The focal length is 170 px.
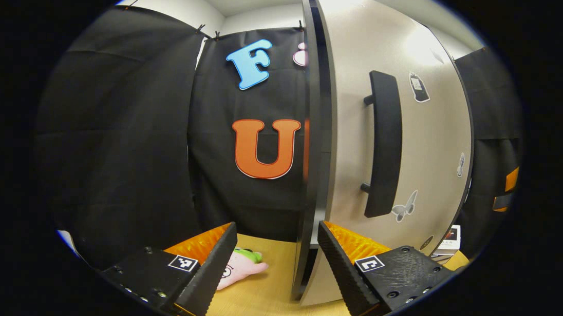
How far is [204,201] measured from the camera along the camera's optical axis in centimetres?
80.3

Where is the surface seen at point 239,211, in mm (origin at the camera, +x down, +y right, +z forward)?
(299, -208, 755)

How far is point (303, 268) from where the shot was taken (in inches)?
9.09

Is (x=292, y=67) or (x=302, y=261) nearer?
(x=302, y=261)

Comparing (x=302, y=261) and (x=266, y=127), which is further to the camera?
(x=266, y=127)

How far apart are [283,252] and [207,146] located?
2.171 ft

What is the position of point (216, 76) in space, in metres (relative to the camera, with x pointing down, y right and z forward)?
(-0.496, -0.351, 0.733)

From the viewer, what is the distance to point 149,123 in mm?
539

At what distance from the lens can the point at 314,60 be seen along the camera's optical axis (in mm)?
196

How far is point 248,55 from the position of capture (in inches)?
27.65

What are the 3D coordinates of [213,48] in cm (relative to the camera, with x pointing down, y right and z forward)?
(-74.9, -41.8, 72.7)

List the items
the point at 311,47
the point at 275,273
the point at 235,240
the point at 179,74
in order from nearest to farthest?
1. the point at 235,240
2. the point at 311,47
3. the point at 275,273
4. the point at 179,74

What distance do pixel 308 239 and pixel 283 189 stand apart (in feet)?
1.571

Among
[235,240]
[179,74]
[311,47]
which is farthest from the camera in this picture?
[179,74]

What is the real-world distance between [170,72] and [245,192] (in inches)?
30.55

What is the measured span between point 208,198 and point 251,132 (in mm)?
459

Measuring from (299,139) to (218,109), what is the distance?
1.424 feet

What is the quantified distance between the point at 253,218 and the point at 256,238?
0.116 metres

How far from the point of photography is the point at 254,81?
70.8cm

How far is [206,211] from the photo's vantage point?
80.7 centimetres

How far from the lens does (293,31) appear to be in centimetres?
66.0

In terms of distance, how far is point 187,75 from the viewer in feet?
2.183
